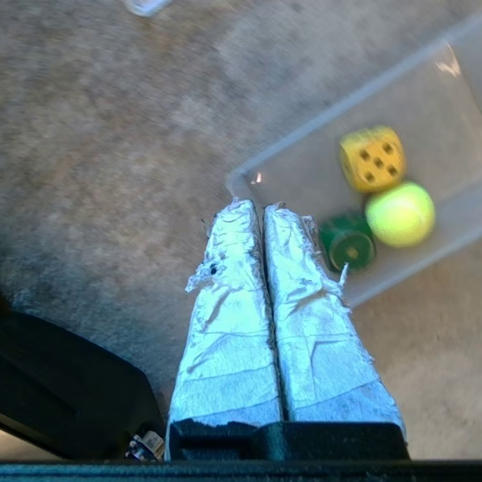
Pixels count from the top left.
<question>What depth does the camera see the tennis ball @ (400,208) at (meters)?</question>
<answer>Roughly 0.416m from the viewpoint.</answer>
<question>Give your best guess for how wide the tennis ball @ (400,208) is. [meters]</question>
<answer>Around 0.063m, I'd say.</answer>
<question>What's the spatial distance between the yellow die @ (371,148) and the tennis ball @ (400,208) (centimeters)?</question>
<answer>Just about 6.6cm.</answer>
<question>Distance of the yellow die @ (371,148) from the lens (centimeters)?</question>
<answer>40.2cm, roughly.</answer>
